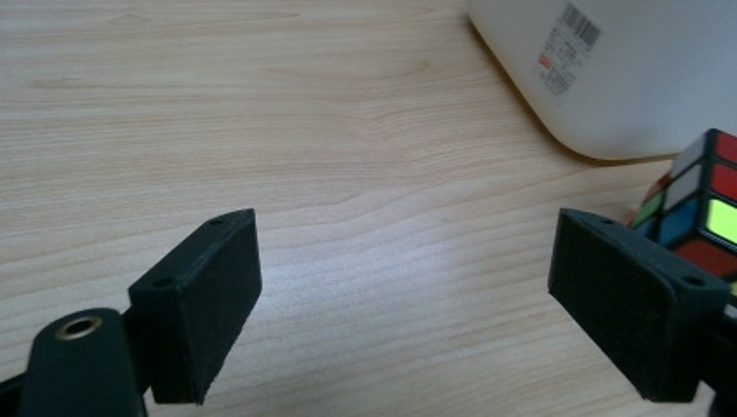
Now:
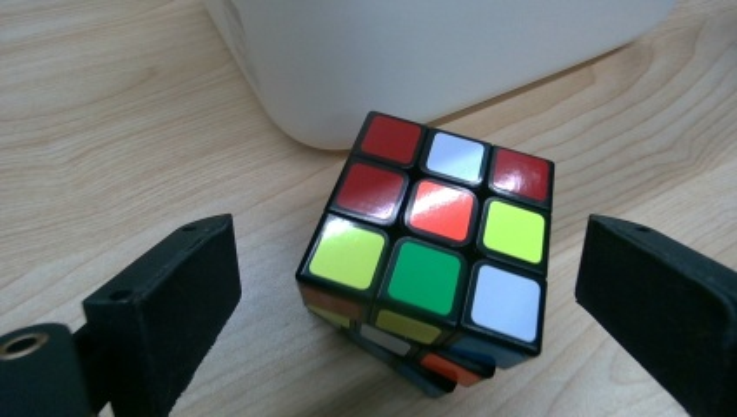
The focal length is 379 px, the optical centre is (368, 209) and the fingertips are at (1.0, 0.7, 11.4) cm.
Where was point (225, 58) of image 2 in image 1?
[483, 64]
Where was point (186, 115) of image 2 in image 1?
[458, 103]
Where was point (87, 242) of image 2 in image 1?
[400, 182]
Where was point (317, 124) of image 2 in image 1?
[604, 130]
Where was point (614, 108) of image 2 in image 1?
out of view
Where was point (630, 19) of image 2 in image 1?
out of view
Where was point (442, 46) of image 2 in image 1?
out of view
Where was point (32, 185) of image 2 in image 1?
[352, 130]
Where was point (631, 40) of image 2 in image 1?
out of view
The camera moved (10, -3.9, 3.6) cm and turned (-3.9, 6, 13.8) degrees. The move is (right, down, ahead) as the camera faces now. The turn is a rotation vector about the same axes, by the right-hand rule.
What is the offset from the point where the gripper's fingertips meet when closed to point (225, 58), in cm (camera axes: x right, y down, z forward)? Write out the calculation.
In image 1: (483, 64)
Lens distortion: small
With the camera's turn undone = (483, 64) rotated by (3.9, -6, -13.8) degrees = (403, 18)
Disparity in x = 403 - 225 = 178 px
Pixels from centre = 403 - 368 = 35 px
Depth = (focal length × move right - pixels from centre × move ahead) / disparity = (379 × 10 - 35 × 3.6) / 178 = (3790 - 126) / 178 = 3664 / 178 = 20.6 cm
Right of the camera ≈ -7.9 cm
Down from the camera ≈ -8.3 cm
From the fingertips = (right, down, depth) - fingertips = (-7.9, -8.3, 20.6) - (1.0, 0.7, 11.4) = (-8.9, -9.0, 9.2) cm
Would the fingertips close on that exact spot? no
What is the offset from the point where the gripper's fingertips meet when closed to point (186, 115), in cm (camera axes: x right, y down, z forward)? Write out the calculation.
In image 1: (458, 103)
Lens distortion: small
With the camera's turn undone = (458, 103) rotated by (3.9, -6, -13.8) degrees = (388, 63)
Disparity in x = 388 - 186 = 202 px
Pixels from centre = 388 - 368 = 20 px
Depth = (focal length × move right - pixels from centre × move ahead) / disparity = (379 × 10 - 20 × 3.6) / 202 = (3790 - 72) / 202 = 3718 / 202 = 18.4 cm
Right of the camera = (x - centre x) × depth / focal length = (186 - 368) × 18.4 / 379 = -8.8 cm
Down from the camera = (y - centre y) × depth / focal length = (115 - 209) × 18.4 / 379 = -4.6 cm
From the fingertips = (right, down, depth) - fingertips = (-8.8, -4.6, 18.4) - (1.0, 0.7, 11.4) = (-9.8, -5.3, 7.0) cm
Would the fingertips close on that exact spot? no
